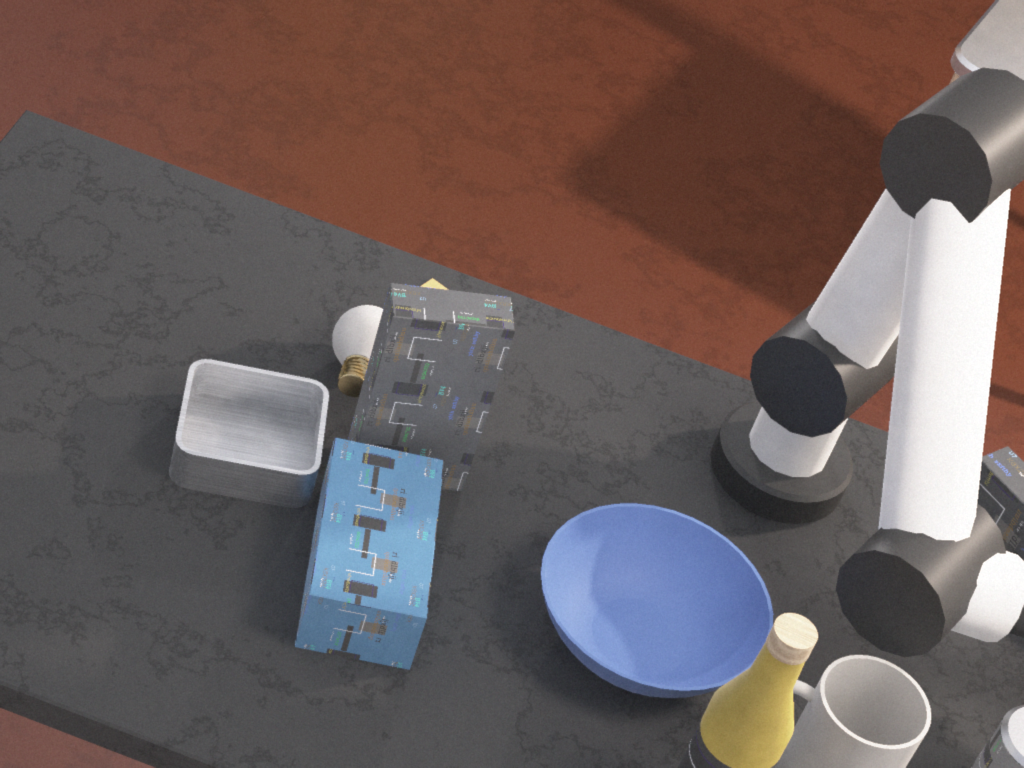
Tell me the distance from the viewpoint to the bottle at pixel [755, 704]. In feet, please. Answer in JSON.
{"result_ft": 4.8}
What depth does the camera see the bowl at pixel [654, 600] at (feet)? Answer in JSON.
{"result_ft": 5.7}
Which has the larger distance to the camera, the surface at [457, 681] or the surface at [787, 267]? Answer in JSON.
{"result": "surface at [787, 267]"}
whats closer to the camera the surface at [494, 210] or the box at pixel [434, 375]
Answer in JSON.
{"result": "box at pixel [434, 375]"}
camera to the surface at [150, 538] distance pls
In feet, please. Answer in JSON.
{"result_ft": 5.5}
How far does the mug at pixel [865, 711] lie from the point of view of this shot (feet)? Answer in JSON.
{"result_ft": 5.4}
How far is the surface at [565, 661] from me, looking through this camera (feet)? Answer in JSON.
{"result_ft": 5.5}
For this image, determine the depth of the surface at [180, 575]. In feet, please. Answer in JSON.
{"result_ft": 5.4}
